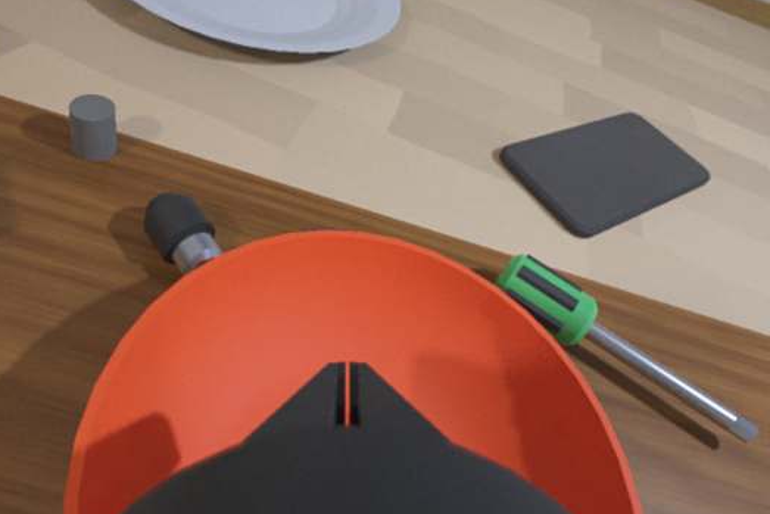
[request] Is the phone still farther away than 19 inches along the line the tool tip is pointing?
(a) No
(b) Yes
[reply] (a) No
[request] am i left of the cap
(a) Yes
(b) No
[reply] (b) No
[request] Which side would I find the plug at (180,231) on relative to my fingers, left or right?
(a) left
(b) right
[reply] (a) left
[request] How far must the end effector move forward until its tips are level with the cap? Roughly is fine.
[reply] 4 inches
[request] so is pixel (429,218) left of the tool tip or what
(a) Yes
(b) No
[reply] (b) No
[request] By how much, and which way, is the phone off to the side of the gripper?
(a) right 7 inches
(b) left 7 inches
[reply] (a) right 7 inches
[request] Determine how far the end effector tips are from the bowl at (334,312).
(a) 3 inches
(b) 5 inches
[reply] (a) 3 inches
[request] Does the end effector need a leftward or rightward shift to align with the screwdriver?
(a) left
(b) right
[reply] (b) right
